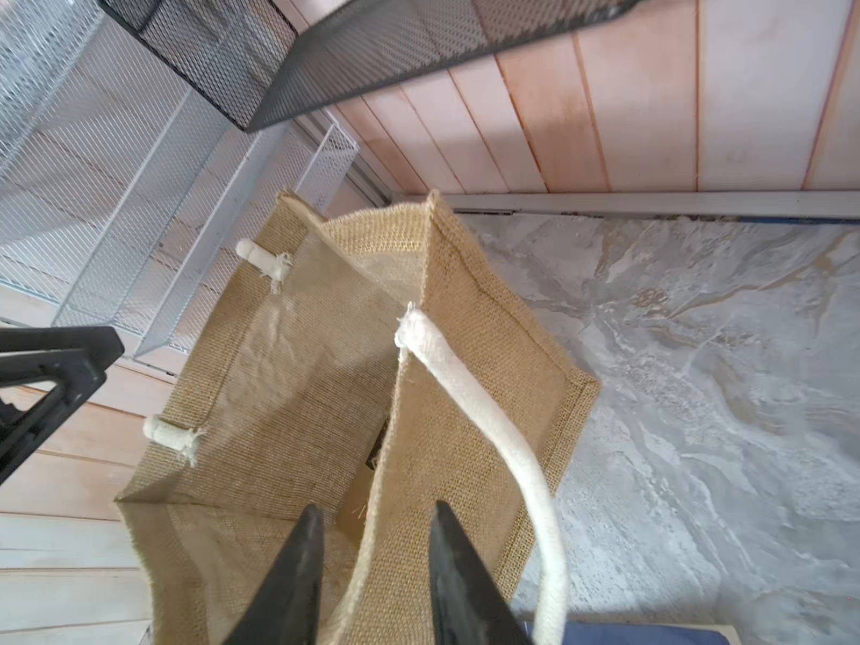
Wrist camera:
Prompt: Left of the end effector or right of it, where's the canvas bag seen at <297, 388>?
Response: left

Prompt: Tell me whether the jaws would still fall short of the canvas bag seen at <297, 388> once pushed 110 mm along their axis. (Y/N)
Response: Y

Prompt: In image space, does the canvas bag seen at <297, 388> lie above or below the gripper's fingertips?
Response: above

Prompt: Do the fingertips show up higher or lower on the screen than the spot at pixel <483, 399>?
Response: lower

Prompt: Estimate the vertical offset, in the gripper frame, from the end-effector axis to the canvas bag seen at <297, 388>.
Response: down by 92 mm

